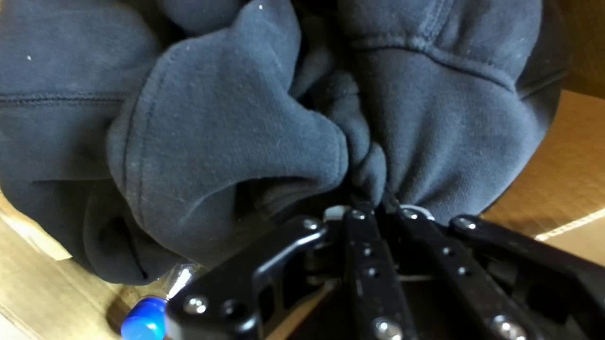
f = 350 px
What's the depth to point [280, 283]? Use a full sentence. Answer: Measured from the camera, point [280, 283] is 10.7 cm away.
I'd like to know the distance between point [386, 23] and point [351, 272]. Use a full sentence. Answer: Measured in 3D, the distance from point [386, 23] to point [351, 272] is 10.8 cm.
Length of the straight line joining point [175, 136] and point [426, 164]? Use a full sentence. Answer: The segment joining point [175, 136] and point [426, 164] has a length of 10.6 cm.
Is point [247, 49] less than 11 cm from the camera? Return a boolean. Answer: False
